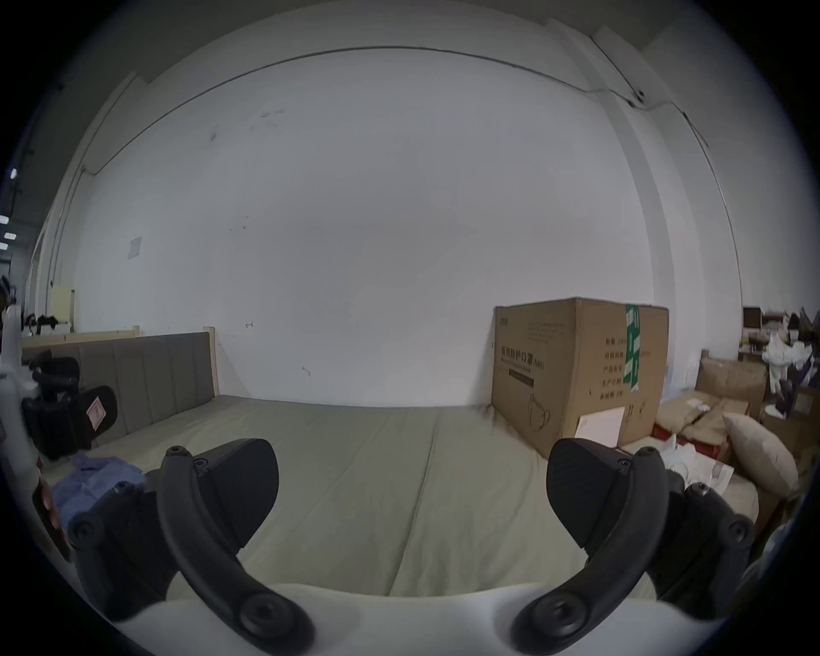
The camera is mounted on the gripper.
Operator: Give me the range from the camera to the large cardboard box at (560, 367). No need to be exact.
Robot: 0.61 m.
